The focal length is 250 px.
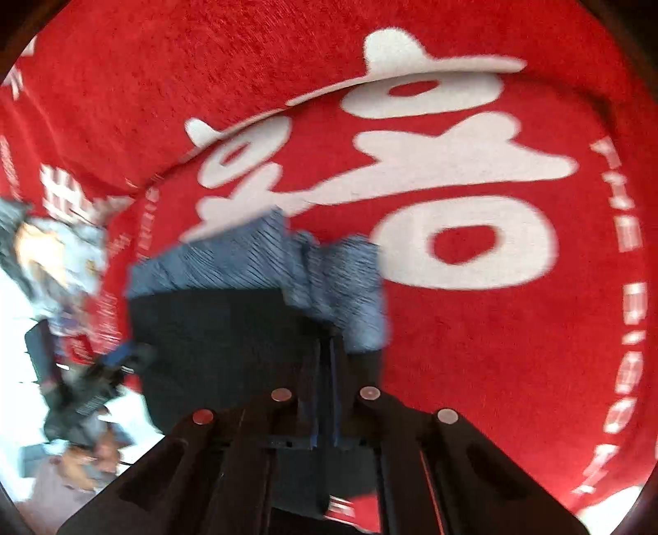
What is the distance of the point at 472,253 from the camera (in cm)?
13.4

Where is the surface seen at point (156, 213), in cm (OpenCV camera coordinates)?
(-28.7, -11.2, 35.9)

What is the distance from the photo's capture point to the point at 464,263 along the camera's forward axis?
13.6cm

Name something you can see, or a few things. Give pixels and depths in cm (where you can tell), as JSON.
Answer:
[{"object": "pants", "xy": [214, 342], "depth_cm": 16.0}, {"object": "blue band", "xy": [267, 259]}]

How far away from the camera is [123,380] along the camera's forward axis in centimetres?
16.5

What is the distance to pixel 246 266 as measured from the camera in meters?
0.12

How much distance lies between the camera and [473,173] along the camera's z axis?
13.4cm

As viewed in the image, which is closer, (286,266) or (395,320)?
(286,266)

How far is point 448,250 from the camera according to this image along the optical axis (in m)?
0.14

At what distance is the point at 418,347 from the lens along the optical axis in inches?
5.76

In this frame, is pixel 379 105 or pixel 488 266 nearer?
pixel 488 266

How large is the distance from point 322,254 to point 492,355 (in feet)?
0.39

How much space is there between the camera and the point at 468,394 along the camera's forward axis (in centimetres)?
13.0

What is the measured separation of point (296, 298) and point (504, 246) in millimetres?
125

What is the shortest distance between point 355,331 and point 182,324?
5.24 inches

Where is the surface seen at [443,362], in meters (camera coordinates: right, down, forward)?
(0.074, 0.052, 0.139)

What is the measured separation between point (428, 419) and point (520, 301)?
103mm

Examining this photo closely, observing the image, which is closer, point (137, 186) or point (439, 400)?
point (439, 400)
